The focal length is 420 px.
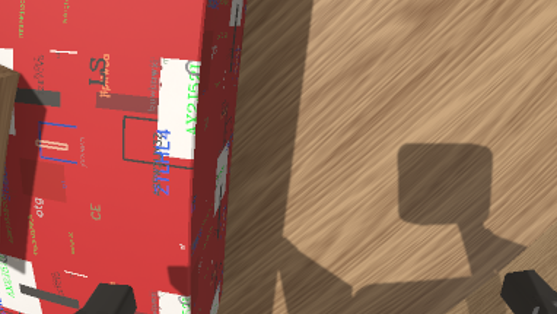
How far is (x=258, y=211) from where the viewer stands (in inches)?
9.62

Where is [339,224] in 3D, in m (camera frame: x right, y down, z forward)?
(0.036, 0.040, 0.245)

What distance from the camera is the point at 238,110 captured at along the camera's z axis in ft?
0.743

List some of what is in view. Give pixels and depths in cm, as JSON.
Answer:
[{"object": "box", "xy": [86, 105], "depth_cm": 13.1}]

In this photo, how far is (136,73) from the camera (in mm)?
127

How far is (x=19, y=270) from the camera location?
155 millimetres

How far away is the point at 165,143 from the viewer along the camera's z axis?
0.133 m

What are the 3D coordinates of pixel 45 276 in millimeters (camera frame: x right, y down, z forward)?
(-98, 50, 154)

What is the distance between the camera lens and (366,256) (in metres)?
0.251

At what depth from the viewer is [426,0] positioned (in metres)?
0.203

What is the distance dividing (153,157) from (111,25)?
4.5 centimetres

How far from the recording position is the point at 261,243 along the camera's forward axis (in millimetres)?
251
